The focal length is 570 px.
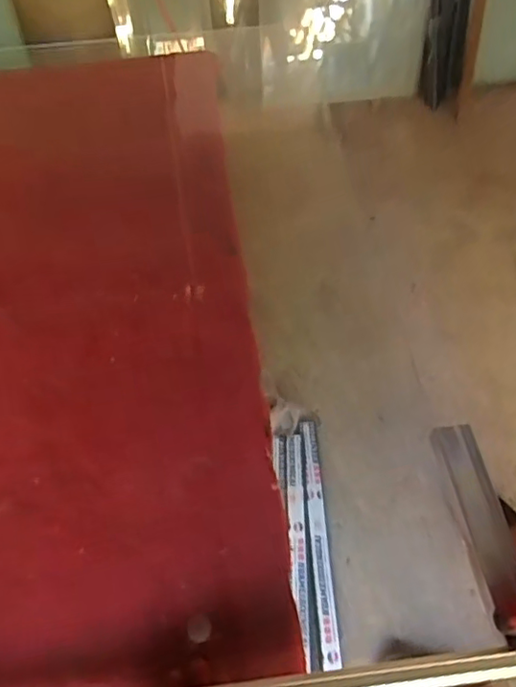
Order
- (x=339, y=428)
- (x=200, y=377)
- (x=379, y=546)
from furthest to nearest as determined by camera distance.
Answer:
(x=339, y=428) > (x=379, y=546) > (x=200, y=377)

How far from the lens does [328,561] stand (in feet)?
4.584

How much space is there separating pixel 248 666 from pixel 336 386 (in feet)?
3.880

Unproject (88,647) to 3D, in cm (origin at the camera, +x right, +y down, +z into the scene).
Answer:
(-16.3, 29.2, 55.6)

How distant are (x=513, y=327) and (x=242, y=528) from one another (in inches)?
57.75

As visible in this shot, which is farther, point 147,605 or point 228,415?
point 228,415

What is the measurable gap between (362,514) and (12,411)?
1.021 metres

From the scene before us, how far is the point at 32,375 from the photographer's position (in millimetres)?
719

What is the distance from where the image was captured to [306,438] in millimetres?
1545

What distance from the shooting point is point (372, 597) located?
1374 mm

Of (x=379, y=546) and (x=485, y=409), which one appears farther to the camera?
(x=485, y=409)

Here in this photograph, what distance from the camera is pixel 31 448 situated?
2.226 feet

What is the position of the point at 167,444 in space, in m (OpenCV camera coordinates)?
(-0.107, 0.120, 0.677)

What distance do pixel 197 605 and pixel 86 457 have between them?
8.35 inches

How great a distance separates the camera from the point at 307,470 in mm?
1486

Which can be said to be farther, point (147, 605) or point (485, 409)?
point (485, 409)

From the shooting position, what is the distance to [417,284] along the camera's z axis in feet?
6.427

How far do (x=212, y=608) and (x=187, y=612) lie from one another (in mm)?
25

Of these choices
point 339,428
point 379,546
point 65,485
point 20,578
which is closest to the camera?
point 20,578

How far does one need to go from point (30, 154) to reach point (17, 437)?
1069mm

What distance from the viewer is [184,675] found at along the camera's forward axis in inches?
20.59

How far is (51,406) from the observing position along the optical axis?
2.313 ft

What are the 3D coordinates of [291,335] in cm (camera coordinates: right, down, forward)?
(10.6, -2.6, 182.8)
